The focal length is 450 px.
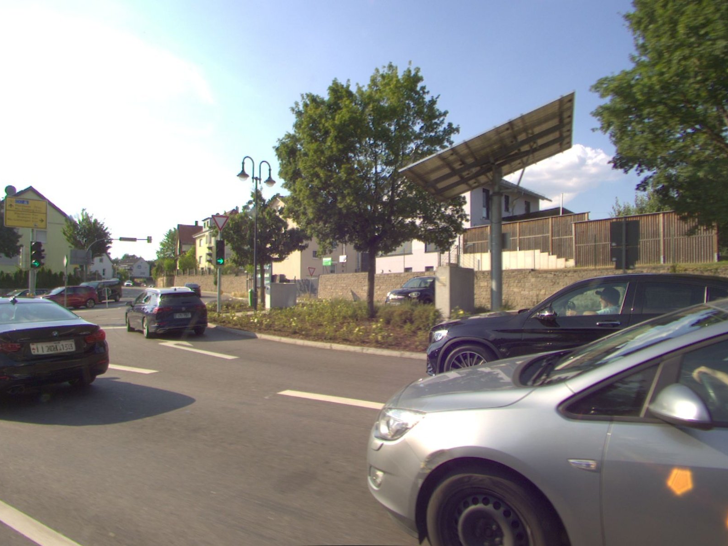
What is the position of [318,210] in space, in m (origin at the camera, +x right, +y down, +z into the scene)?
(-1.36, -1.78, 13.15)

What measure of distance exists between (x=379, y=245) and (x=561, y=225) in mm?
16390

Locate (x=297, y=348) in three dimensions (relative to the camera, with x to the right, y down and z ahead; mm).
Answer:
(-1632, 1769, 10819)

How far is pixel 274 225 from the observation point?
25.4 metres

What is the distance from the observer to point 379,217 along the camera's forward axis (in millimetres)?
13646

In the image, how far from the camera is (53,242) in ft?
183

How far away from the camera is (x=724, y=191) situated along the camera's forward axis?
10.1 metres

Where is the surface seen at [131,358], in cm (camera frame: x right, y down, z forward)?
(-507, 179, 956)

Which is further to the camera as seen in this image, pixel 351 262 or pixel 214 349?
pixel 351 262

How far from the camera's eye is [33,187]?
5465 cm

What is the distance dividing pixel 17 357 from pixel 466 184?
10643 mm

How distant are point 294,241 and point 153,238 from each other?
2929cm

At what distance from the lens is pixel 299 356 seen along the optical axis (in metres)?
9.77

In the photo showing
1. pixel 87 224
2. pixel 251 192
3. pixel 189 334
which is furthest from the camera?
pixel 87 224

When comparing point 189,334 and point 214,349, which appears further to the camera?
point 189,334

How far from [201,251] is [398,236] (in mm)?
66586

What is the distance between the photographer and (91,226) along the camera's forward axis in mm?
48739

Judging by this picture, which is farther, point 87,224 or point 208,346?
point 87,224

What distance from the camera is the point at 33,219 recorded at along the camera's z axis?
19261mm

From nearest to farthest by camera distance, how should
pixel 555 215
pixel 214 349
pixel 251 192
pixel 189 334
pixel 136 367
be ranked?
pixel 136 367
pixel 214 349
pixel 189 334
pixel 251 192
pixel 555 215

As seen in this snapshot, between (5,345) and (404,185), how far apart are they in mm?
12958

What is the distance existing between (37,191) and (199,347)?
192ft

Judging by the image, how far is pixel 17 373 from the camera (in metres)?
5.14
